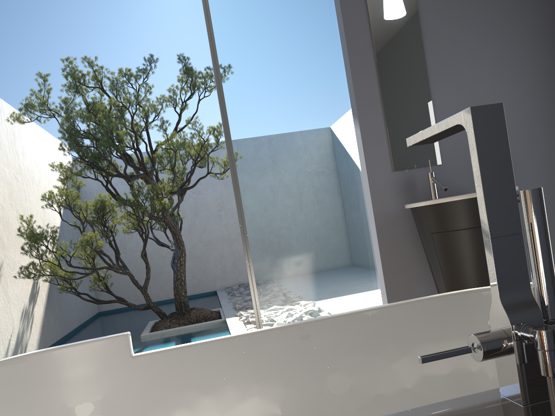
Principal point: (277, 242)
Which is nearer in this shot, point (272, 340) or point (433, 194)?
point (272, 340)

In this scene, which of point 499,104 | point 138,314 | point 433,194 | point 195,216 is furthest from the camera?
point 195,216

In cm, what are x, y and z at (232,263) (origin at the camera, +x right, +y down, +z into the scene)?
(-85, 39, 907)

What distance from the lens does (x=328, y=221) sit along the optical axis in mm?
3318

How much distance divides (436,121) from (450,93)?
22cm

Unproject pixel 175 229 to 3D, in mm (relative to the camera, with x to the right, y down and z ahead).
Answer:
(-1288, -163, 6078)

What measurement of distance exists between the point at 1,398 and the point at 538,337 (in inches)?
54.4

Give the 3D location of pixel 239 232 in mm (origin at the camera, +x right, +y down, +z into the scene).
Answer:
(-714, -202, 9087)

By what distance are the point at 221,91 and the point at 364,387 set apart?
2282 millimetres

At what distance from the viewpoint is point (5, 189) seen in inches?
208

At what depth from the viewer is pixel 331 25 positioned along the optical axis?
10.9 feet

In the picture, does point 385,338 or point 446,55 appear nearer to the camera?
point 385,338

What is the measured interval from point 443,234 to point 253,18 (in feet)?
6.25

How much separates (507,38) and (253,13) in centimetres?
181

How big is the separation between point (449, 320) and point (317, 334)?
0.46m

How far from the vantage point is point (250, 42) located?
3.23 meters

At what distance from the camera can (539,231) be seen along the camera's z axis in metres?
0.71

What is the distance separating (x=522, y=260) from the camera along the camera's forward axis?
709 millimetres

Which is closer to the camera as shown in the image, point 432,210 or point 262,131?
point 432,210

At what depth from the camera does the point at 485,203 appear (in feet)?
2.30

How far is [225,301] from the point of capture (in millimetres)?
7290

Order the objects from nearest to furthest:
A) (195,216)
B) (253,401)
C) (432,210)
1. (253,401)
2. (432,210)
3. (195,216)

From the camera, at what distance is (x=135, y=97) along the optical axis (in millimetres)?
5184
